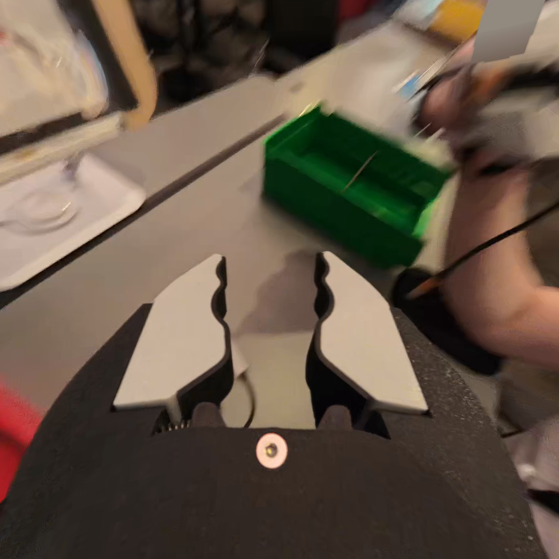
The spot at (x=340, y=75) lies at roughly 86.0 centimeters from the camera.
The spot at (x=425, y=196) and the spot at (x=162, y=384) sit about 57.2 centimeters from each other.
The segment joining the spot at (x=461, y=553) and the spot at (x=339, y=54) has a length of 129.3 centimeters.
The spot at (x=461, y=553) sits 4.0 centimeters from the camera.
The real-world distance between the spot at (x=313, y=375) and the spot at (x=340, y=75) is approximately 109.1 centimeters.
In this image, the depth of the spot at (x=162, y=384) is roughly 6.5 centimeters.
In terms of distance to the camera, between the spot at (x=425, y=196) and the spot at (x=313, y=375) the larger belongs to the spot at (x=425, y=196).
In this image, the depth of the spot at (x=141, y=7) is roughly 223.8 centimeters.
